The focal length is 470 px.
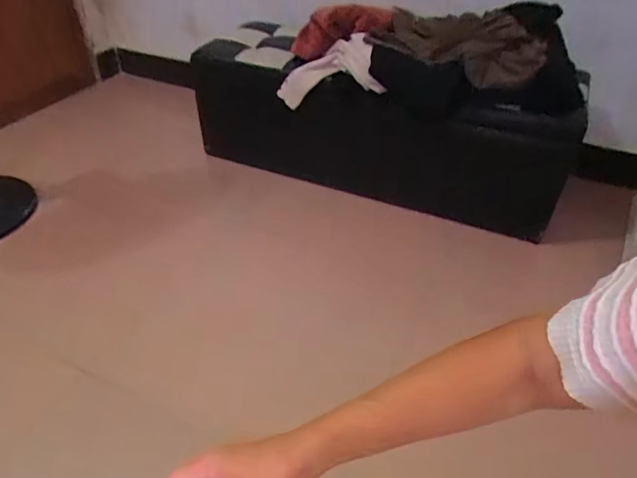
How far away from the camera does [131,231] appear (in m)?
1.870

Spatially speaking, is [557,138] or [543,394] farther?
[557,138]

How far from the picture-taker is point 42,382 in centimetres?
100.1

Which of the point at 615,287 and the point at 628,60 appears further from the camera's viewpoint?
the point at 628,60

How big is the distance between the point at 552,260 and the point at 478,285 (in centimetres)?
24.9

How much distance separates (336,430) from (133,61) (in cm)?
252.7

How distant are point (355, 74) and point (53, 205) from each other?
1.202m

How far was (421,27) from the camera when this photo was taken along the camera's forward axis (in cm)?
131.0

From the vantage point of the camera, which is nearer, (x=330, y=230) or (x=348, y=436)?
(x=348, y=436)

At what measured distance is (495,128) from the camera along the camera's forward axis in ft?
4.137

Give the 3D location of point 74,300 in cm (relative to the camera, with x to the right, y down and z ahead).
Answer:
(-85.0, 21.3, 162.5)

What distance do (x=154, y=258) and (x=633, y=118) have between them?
178.3 cm

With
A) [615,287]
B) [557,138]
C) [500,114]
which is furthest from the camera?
[557,138]

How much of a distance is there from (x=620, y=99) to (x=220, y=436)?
1.450 m

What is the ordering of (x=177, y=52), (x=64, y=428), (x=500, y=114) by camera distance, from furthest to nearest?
1. (x=177, y=52)
2. (x=500, y=114)
3. (x=64, y=428)

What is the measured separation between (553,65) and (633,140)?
516 millimetres

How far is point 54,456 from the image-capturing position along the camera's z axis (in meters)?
0.969

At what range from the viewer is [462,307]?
170.0 centimetres

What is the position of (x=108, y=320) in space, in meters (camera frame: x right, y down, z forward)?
(-0.796, 0.308, 1.771)

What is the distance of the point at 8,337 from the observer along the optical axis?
1.029 metres

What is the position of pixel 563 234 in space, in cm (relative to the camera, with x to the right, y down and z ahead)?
(74.7, -1.4, 142.2)

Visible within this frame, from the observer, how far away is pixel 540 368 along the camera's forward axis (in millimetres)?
398

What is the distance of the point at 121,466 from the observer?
99.4 centimetres
